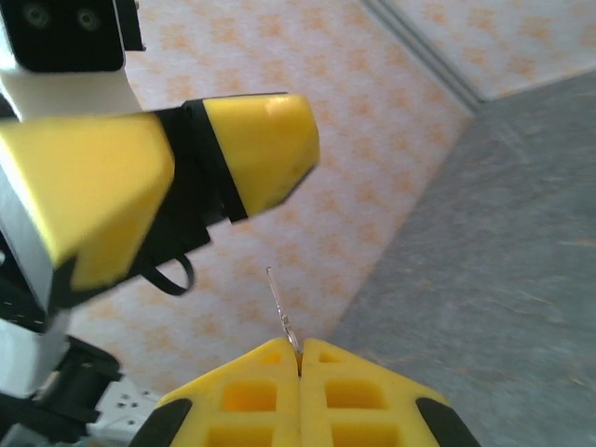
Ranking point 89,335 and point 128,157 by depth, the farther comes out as point 89,335.
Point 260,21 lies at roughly 723 mm from the camera.
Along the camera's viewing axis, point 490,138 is 707 mm out.
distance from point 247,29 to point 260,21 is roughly 31 mm
